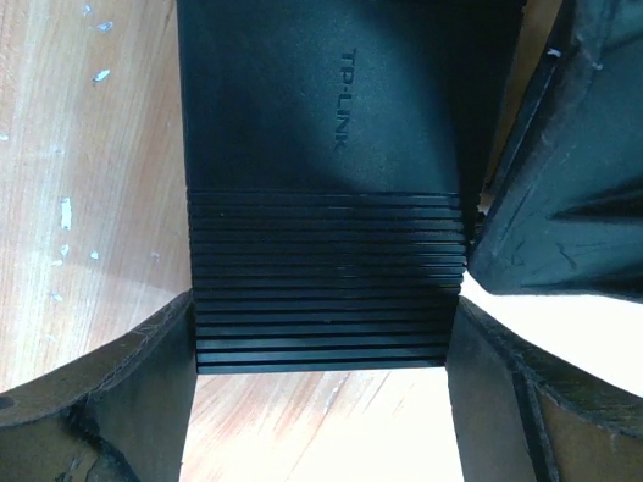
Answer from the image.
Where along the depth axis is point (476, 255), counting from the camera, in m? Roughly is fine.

0.12 metres

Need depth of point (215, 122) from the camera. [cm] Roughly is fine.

11 centimetres

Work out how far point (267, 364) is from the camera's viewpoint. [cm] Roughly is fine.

13 centimetres

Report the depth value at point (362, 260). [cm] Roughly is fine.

12 centimetres

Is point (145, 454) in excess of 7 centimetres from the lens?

yes

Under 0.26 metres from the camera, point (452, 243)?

yes

